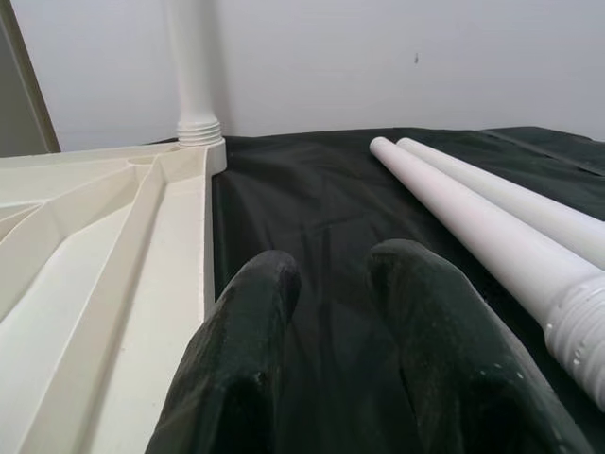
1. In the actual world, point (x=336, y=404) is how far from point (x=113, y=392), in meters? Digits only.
0.08
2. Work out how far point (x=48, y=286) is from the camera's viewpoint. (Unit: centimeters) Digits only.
22
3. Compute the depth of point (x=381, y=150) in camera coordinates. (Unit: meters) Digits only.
0.43
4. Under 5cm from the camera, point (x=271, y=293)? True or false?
False.
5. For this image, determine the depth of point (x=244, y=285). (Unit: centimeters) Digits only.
7
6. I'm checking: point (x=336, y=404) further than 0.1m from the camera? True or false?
True.
